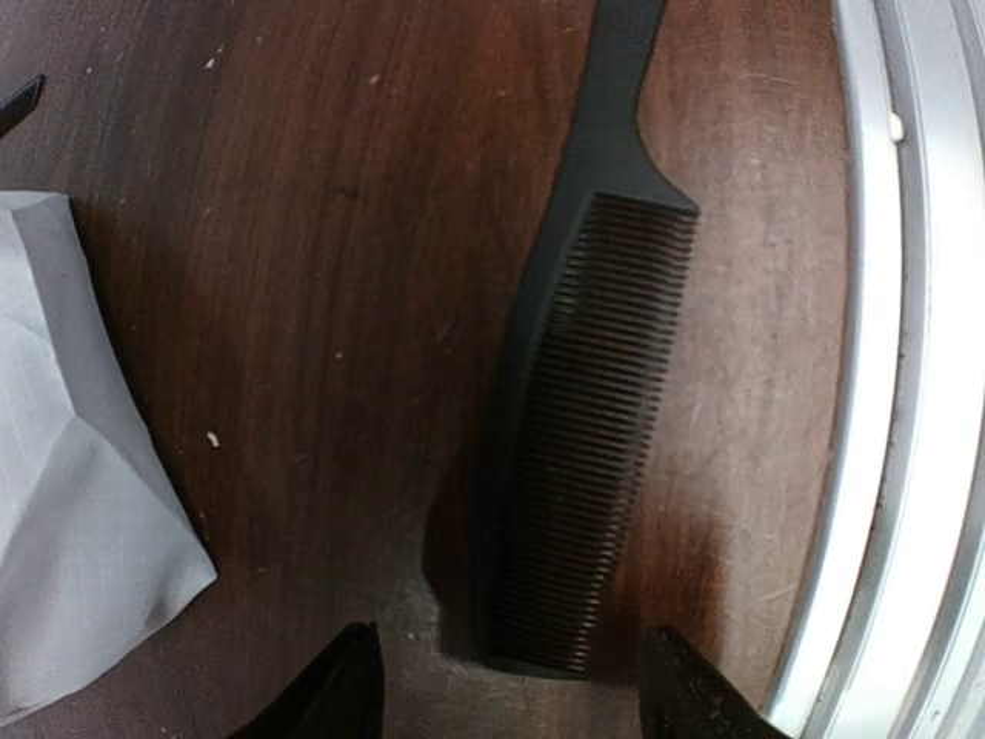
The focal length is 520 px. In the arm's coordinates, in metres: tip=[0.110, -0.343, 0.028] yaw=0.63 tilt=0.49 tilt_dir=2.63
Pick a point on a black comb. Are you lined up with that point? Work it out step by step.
Black comb: at (593, 319)
Spot straight below the gripper: (528, 616)
Gap right in the picture ~ 0.013 m
Gap up in the picture ~ 0.067 m
Picture right, in the arm's axes = (cos(yaw), sin(yaw)) = (cos(0.63), sin(0.63)) = (0.808, 0.589)
Picture up, in the arm's axes = (-sin(yaw), cos(yaw)) = (-0.589, 0.808)
Move = gap right * picture right + gap up * picture up = 0.013 * (0.808, 0.589) + 0.067 * (-0.589, 0.808) = (-0.029, 0.062) m
Goal = tip + move = (0.110, -0.343) + (-0.029, 0.062) = (0.081, -0.281) m
Length of the move = sqrt((-0.029)**2 + 0.062**2) = 0.068 m
Lined up (within 0.02 m)? 0.068 >= 0.02, so no
